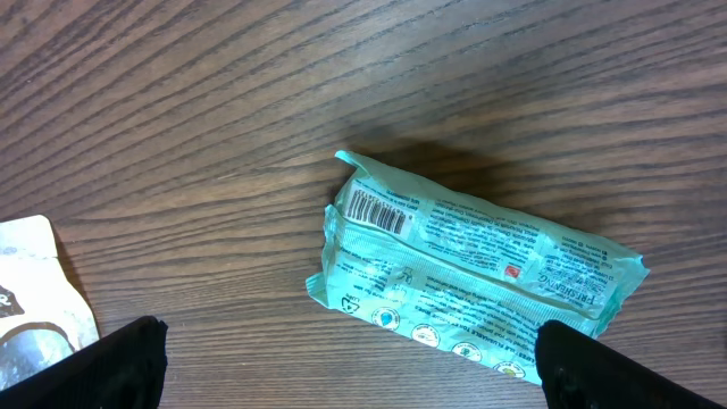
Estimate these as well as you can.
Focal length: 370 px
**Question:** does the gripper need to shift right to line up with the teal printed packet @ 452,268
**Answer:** Yes

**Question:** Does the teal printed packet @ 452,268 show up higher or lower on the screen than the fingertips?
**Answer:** The teal printed packet @ 452,268 is higher in the picture.

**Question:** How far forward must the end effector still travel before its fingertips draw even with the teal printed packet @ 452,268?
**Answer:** Around 49 mm forward.

